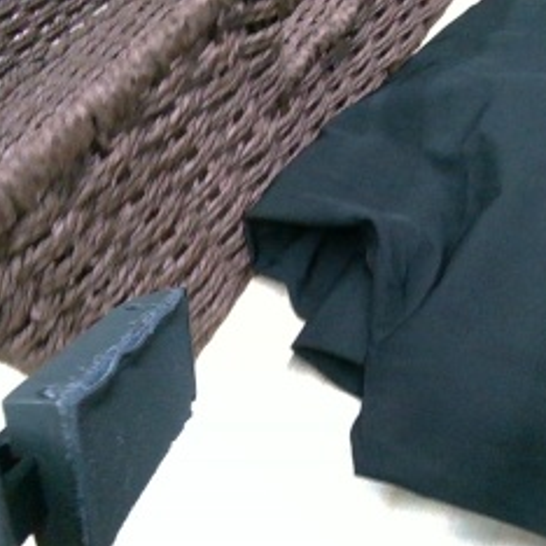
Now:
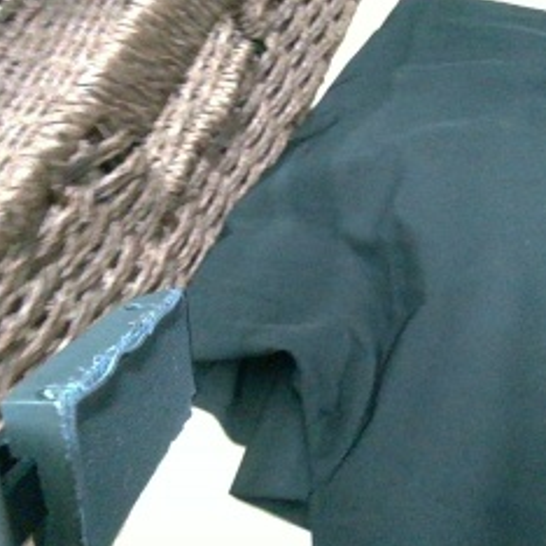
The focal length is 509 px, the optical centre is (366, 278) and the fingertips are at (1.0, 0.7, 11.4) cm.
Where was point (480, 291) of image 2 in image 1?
out of view
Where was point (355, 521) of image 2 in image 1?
[407, 368]
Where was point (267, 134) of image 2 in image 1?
[367, 70]
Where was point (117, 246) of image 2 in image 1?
[243, 103]
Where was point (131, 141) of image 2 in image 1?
[275, 13]
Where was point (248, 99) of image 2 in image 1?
[359, 30]
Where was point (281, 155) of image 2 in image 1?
[377, 89]
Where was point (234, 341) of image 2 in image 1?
[322, 213]
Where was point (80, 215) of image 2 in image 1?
[226, 58]
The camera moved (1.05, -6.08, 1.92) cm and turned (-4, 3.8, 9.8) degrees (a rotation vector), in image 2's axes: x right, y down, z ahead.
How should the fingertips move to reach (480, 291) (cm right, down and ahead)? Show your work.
Match in image 1: out of view, so can't triangulate
Estimated depth ≈ 18.3 cm
Right of the camera = (x - centre x) * depth / focal length = (480 - 366) * 18.3 / 509 = 4.1 cm
Down from the camera = (y - centre y) * depth / focal length = (291 - 278) * 18.3 / 509 = 0.5 cm
From the fingertips = (right, down, depth) - fingertips = (4.1, 0.5, 18.3) - (1.0, 0.7, 11.4) = (3.1, -0.2, 6.9) cm
Would the fingertips close on that exact spot? no
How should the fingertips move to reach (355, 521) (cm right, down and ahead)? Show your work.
Match in image 1: (407, 368)
Lens distortion: small
With the camera's turn undone = (407, 368) rotated by (4, -3.8, -9.8) degrees = (385, 326)
Shift in y = 326 - 521 = -195 px
Pixels from centre = 326 - 278 = 48 px
Depth = (focal length * move down - pixels from centre * move ahead) / shift = (509 * (-6.08) - 48 * 1.92) / (-195) = (-3094.72 - 92.16) / (-195) = -3186.88 / (-195) = 16.3 cm
Right of the camera = (x - centre x) * depth / focal length = (355 - 366) * 16.3 / 509 = -0.4 cm
Down from the camera = (y - centre y) * depth / focal length = (521 - 278) * 16.3 / 509 = 7.8 cm
From the fingertips = (right, down, depth) - fingertips = (-0.4, 7.8, 16.3) - (1.0, 0.7, 11.4) = (-1.4, 7.1, 4.9) cm
Would the fingertips close on that exact spot? no
